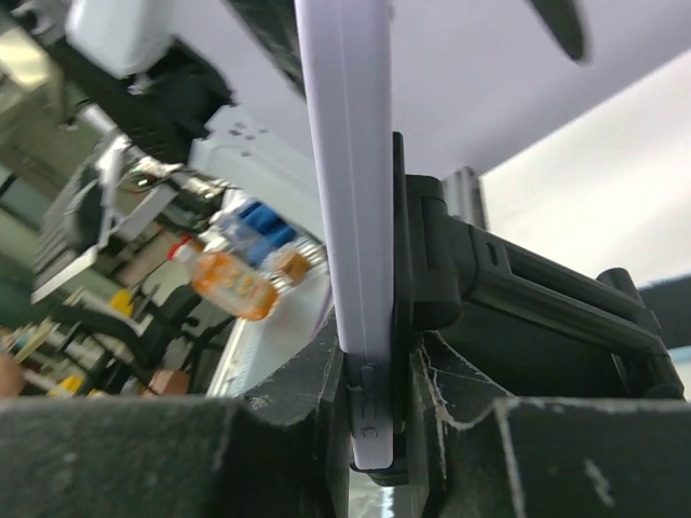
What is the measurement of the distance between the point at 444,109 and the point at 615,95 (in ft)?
0.789

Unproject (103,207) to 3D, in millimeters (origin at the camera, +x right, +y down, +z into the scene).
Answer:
(-305, -65, 617)

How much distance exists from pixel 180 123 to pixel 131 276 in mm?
4645

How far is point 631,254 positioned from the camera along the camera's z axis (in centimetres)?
42.4

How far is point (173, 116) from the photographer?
1.366 feet

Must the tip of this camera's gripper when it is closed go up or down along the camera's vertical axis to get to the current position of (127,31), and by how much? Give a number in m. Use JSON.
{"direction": "up", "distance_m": 0.189}

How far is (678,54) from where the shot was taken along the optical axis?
60.3 cm

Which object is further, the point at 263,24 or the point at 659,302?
the point at 659,302

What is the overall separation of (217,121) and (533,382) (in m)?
0.379

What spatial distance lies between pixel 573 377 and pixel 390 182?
0.115m

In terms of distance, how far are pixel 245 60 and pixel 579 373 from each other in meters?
0.679

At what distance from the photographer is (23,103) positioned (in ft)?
14.981

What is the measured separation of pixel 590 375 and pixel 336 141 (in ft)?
0.435

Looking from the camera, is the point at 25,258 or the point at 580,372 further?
the point at 25,258

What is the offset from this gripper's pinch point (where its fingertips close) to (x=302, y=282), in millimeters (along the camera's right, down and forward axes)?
(-92, 28, 771)

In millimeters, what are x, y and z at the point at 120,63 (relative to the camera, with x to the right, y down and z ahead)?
(-178, -156, 387)

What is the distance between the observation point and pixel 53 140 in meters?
4.715

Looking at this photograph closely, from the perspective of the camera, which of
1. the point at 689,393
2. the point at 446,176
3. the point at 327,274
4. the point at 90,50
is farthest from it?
the point at 327,274

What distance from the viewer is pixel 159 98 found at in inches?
16.30

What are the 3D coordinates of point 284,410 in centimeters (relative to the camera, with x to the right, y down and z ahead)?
(-0.9, 2.3, 7.1)

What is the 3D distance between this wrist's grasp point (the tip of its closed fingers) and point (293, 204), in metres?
0.325

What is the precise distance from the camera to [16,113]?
4557 mm

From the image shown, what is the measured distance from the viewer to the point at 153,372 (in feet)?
10.033

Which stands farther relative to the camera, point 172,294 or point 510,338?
point 172,294

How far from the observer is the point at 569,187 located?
550 millimetres

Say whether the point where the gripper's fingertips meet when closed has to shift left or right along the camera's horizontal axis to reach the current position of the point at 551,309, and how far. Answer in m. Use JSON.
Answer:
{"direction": "right", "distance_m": 0.049}

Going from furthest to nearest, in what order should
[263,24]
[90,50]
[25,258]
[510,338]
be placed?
[25,258] > [90,50] > [263,24] > [510,338]
